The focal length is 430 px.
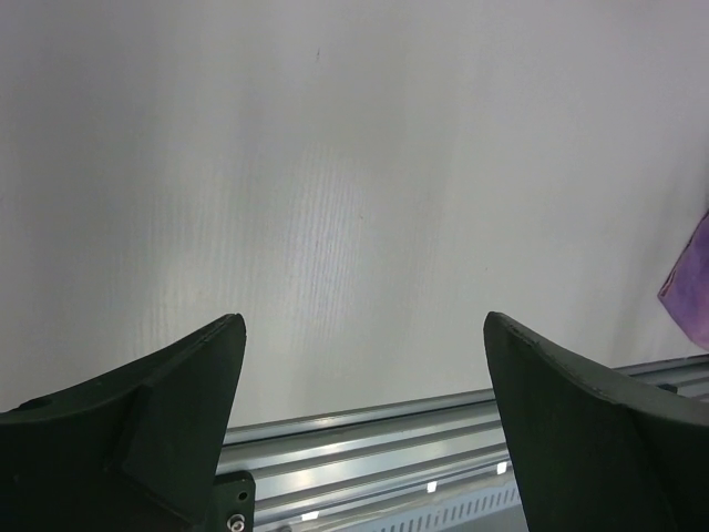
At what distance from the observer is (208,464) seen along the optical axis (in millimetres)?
115

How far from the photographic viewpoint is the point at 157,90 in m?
0.254

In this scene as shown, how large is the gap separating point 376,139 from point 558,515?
0.277 metres

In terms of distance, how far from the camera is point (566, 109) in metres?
0.407

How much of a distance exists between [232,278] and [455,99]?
0.736 ft

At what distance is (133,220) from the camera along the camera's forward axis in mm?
263

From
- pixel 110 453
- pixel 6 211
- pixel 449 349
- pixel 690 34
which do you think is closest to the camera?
pixel 110 453

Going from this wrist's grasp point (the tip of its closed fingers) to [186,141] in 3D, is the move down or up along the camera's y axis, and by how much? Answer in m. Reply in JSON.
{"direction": "up", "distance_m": 0.097}

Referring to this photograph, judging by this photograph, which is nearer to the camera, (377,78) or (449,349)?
(377,78)

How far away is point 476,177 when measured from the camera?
1.230 feet

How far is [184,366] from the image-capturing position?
10.0cm

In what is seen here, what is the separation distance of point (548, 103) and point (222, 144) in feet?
0.973

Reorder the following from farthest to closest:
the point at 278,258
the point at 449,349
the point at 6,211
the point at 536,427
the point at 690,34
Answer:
the point at 690,34, the point at 449,349, the point at 278,258, the point at 6,211, the point at 536,427

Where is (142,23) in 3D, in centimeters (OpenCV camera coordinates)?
(-12.4, -13.9, 24.4)

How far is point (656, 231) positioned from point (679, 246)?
0.207 feet

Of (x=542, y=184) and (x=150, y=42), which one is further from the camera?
(x=542, y=184)

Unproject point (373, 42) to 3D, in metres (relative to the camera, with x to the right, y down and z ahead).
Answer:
(0.010, -0.160, 0.306)

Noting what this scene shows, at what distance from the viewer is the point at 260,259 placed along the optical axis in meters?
0.305

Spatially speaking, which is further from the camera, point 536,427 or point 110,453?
point 536,427

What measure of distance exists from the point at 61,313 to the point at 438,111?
0.298 meters

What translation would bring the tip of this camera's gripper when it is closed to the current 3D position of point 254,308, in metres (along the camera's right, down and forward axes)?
(-0.077, 0.011, 0.161)

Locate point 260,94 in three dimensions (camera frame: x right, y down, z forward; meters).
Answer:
(-0.064, -0.112, 0.279)

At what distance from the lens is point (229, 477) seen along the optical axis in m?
0.331

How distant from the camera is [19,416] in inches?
2.42

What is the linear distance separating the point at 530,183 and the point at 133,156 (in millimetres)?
331

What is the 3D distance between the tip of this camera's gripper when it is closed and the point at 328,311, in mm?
192

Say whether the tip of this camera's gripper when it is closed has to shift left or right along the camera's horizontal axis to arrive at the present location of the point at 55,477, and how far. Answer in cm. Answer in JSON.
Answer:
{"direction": "left", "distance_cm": 4.4}
